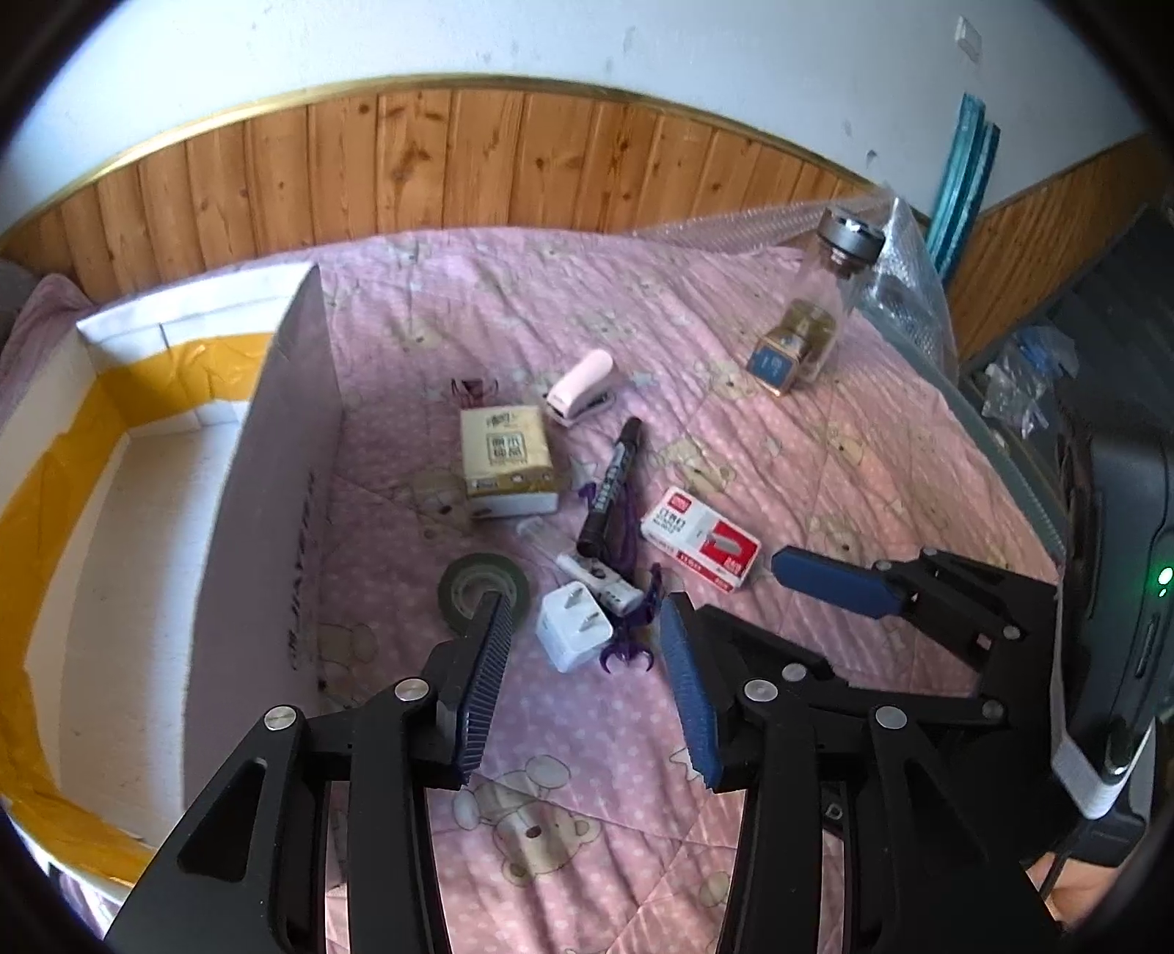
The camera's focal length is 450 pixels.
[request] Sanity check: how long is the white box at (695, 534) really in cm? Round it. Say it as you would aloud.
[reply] seven centimetres
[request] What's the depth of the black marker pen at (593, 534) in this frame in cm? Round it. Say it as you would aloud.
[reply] twenty-four centimetres
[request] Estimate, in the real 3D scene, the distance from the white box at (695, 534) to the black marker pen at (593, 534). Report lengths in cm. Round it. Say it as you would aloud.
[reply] seven centimetres
